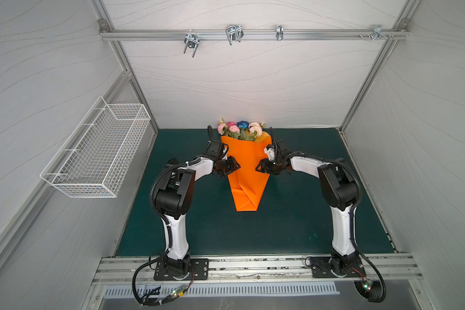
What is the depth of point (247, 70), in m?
0.971
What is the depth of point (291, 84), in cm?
102.2
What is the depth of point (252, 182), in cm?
99.1
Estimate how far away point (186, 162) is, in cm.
59.5
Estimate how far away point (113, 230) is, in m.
0.844
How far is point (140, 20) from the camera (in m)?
0.807
